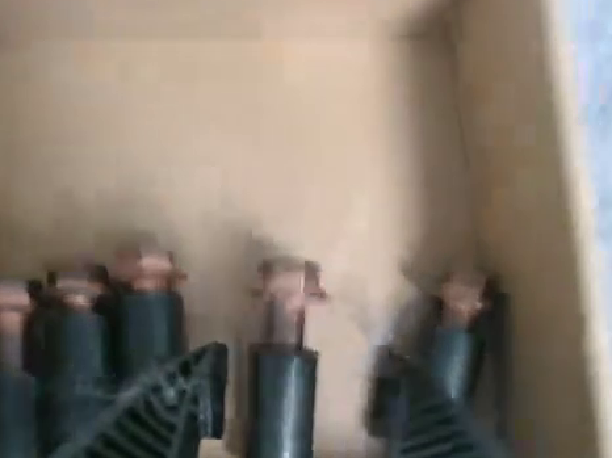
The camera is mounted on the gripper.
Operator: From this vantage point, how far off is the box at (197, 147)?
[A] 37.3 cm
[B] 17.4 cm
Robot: [B] 17.4 cm
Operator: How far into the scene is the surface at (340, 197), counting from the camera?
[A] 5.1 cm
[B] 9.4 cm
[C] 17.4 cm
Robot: [C] 17.4 cm
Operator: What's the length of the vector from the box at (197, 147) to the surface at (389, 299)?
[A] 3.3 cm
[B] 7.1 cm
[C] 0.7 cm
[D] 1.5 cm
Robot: [B] 7.1 cm
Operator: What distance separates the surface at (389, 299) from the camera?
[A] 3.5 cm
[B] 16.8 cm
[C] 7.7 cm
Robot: [B] 16.8 cm
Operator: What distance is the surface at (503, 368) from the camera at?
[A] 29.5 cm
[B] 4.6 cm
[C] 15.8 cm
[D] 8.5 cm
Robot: [C] 15.8 cm
